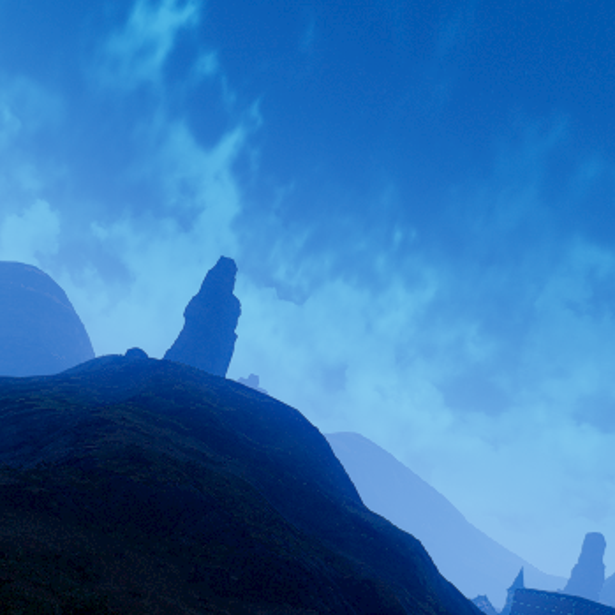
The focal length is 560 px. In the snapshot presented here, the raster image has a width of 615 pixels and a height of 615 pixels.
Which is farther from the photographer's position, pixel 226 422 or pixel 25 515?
pixel 226 422

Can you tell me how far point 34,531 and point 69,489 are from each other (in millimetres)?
5434

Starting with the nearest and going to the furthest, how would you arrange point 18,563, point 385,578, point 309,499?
point 18,563 → point 385,578 → point 309,499

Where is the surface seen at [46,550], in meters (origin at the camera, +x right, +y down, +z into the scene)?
(-8.93, 8.27, 17.43)

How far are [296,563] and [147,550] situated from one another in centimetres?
1144

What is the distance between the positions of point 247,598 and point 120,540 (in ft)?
22.8

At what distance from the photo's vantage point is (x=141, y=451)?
34689 mm

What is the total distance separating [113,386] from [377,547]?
39.2 m

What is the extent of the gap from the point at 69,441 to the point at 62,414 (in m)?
11.5

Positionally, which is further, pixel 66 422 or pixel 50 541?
pixel 66 422

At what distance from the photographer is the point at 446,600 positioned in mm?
61936

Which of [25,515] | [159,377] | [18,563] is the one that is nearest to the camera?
[18,563]

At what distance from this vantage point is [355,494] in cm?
7161

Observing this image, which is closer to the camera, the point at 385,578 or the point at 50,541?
the point at 50,541

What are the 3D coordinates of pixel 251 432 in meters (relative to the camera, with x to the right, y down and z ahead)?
(-6.80, 15.16, 66.97)

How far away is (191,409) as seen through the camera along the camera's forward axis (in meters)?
61.5

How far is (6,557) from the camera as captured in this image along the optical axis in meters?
14.4

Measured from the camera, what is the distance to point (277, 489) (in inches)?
2123

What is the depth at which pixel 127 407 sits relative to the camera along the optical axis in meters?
54.0

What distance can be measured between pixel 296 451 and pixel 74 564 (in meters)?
51.4

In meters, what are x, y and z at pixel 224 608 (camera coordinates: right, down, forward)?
(-3.22, 11.96, 20.71)

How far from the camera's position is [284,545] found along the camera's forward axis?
33.2m

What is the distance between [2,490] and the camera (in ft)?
75.5
